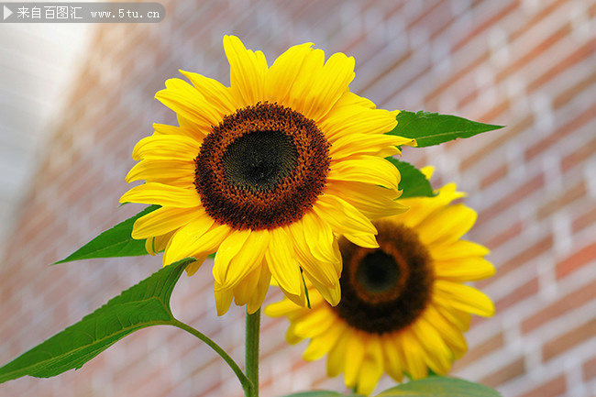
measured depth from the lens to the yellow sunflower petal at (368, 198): 50.1 centimeters
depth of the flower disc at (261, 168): 53.3 centimeters
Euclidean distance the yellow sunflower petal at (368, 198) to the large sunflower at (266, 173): 6.5 centimeters
